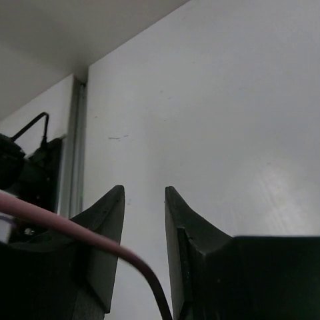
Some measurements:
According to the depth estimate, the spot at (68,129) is 0.507m from the camera.
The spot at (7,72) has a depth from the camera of 0.589m.
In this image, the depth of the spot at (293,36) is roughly 0.348m.
